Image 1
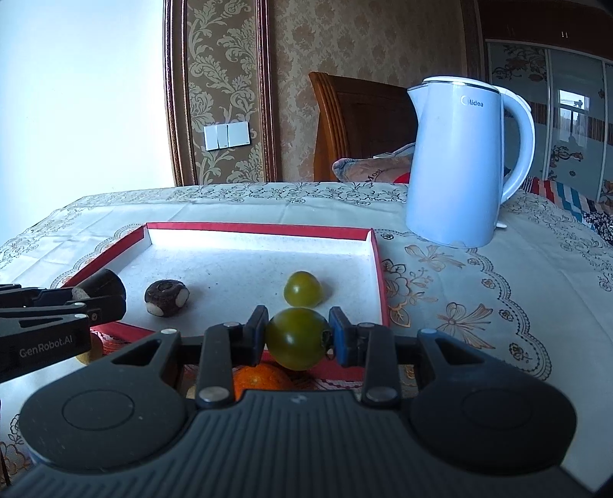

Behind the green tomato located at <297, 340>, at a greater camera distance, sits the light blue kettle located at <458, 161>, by 20.5 centimetres.
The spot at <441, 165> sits 34.0 centimetres from the camera.
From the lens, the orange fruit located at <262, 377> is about 15.7 centimetres away.
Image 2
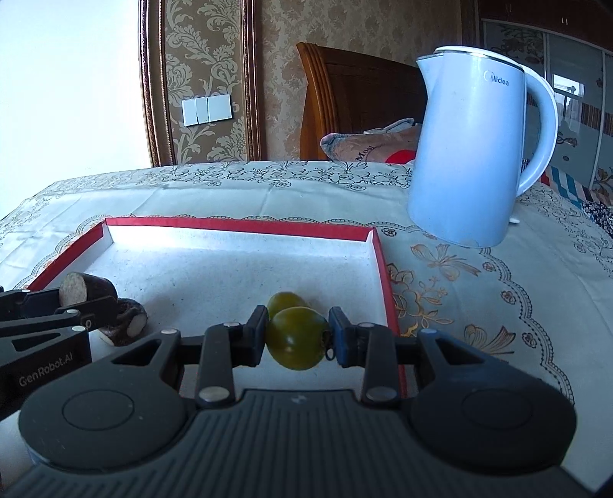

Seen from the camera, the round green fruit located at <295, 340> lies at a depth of 11.8 centimetres.
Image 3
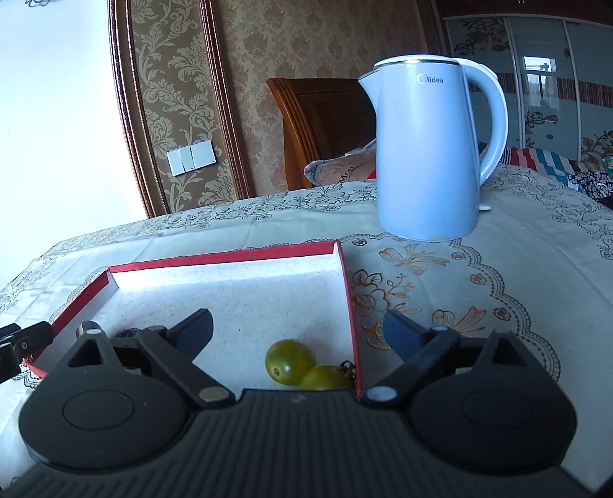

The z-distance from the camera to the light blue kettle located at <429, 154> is 30.3 centimetres.
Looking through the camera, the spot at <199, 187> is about 99.2 centimetres away.
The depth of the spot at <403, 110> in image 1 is 145.9 centimetres.
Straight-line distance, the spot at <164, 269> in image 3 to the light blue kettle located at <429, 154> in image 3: 35.2 centimetres.
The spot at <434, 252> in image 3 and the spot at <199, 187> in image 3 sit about 88.6 centimetres from each other.
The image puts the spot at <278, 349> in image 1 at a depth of 12.1 centimetres.
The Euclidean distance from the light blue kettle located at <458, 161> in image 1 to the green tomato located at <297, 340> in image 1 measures 33.0 centimetres.
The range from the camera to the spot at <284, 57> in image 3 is 114.5 centimetres.
